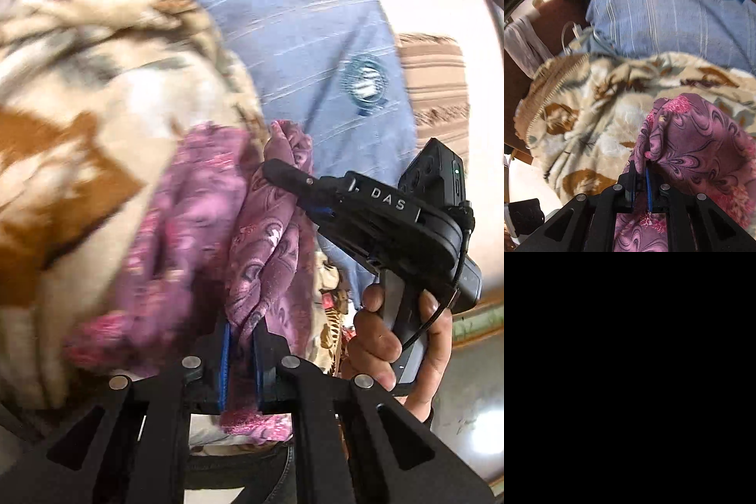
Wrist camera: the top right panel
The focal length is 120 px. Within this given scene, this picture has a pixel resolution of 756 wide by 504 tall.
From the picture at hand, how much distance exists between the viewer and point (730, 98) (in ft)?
0.600

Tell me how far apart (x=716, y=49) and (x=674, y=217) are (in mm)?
349

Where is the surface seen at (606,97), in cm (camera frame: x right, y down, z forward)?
(-5.6, -6.8, 27.0)

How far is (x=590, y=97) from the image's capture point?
0.919ft

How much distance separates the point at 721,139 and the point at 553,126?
0.350 metres

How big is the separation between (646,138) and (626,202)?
0.059 m

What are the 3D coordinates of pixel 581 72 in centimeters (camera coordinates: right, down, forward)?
(-14.8, -16.4, 31.5)

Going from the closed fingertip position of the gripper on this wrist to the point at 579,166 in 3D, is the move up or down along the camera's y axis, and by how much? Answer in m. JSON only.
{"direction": "down", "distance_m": 0.044}

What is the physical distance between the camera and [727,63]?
197mm

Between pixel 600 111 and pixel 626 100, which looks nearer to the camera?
pixel 626 100

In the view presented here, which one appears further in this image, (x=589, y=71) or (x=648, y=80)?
(x=589, y=71)

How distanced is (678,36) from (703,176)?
337mm

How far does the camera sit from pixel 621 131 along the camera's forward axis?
0.704ft

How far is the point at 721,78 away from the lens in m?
0.205

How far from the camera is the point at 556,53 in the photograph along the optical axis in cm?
39.8

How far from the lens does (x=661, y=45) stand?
28.3 cm

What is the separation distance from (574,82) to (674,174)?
0.342 metres

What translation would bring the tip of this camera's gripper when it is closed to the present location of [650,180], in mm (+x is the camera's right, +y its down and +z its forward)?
(3, -6, -52)

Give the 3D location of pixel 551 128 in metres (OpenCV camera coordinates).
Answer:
(-0.216, 0.004, 0.274)

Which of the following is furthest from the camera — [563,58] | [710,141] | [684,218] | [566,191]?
[563,58]

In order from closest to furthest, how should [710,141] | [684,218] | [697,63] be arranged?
[684,218], [710,141], [697,63]

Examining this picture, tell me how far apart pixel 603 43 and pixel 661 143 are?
0.450 metres

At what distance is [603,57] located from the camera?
333mm

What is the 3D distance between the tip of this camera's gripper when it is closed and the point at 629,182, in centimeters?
5.3

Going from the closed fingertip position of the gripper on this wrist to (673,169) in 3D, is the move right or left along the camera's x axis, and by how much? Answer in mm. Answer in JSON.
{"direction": "right", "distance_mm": 27}

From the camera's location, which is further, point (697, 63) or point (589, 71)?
point (589, 71)

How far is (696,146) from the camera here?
89 mm
